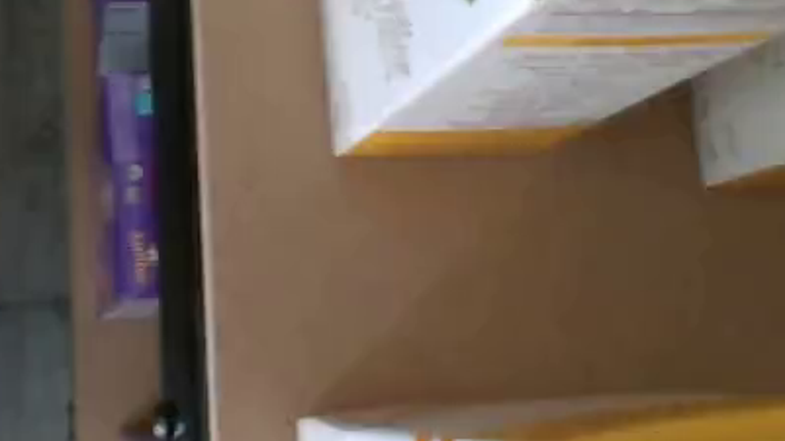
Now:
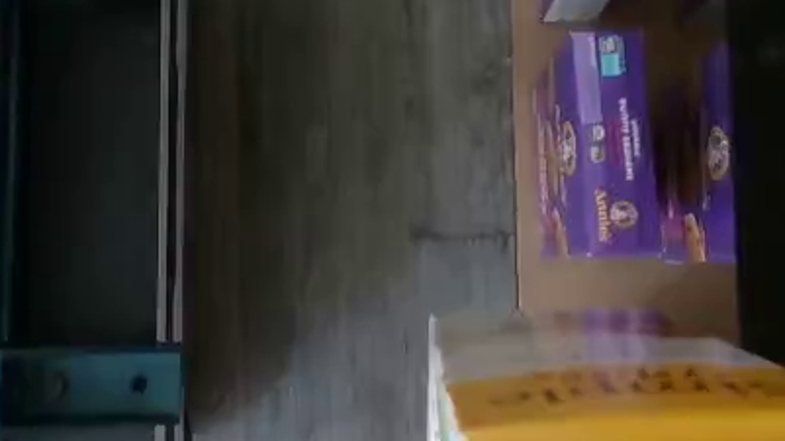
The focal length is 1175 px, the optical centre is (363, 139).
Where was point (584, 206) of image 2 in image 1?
[120, 248]
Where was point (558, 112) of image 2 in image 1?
[100, 156]
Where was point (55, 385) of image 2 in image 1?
out of view
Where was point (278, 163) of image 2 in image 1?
out of view
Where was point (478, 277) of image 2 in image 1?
[34, 347]
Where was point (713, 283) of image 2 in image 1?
hidden
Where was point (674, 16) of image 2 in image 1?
hidden
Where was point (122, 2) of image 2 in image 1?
out of view
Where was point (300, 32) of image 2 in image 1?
out of view
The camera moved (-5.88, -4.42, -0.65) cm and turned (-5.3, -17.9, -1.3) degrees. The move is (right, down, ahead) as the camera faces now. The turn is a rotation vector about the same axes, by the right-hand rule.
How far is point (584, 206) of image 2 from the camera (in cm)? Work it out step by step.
In image 1: (120, 248)
Lens distortion: small
Without the rotation = (120, 248) rotated by (5.3, 17.9, 1.3) degrees = (490, 136)
Shift in x = 490 - 584 = -94 px
Pixels from centre = 490 - 363 = 127 px
Depth = (focal length · move right - pixels from centre · move ahead) / shift = (1175 · (-5.88) - 127 · (-0.65)) / (-94) = (-6909 - (-82.55)) / (-94) = -6826.45 / (-94) = 72.6 cm
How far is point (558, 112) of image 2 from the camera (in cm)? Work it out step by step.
In image 1: (100, 156)
Lens distortion: small
Without the rotation = (100, 156) rotated by (5.3, 17.9, 1.3) degrees = (473, 45)
Shift in x = 473 - 558 = -85 px
Pixels from centre = 473 - 363 = 110 px
Depth = (focal length · move right - pixels from centre · move ahead) / shift = (1175 · (-5.88) - 110 · (-0.65)) / (-85) = (-6909 - (-71.5)) / (-85) = -6837.5 / (-85) = 80.4 cm
